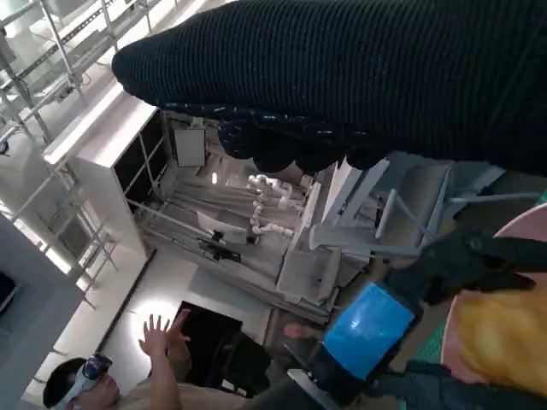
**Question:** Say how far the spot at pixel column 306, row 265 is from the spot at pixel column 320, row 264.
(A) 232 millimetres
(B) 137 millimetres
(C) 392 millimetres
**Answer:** (B) 137 millimetres

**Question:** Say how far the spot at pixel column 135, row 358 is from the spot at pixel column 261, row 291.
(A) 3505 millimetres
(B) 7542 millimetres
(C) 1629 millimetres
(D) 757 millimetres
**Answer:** (C) 1629 millimetres

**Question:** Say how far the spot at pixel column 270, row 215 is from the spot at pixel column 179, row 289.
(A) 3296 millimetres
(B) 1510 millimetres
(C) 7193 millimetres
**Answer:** (B) 1510 millimetres

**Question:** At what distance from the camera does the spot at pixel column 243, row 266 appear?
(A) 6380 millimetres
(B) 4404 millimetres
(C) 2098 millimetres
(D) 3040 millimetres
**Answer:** (B) 4404 millimetres

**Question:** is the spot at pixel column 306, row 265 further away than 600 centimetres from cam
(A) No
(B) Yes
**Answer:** (A) No

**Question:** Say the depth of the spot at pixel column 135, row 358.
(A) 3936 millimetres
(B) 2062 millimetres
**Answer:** (A) 3936 millimetres

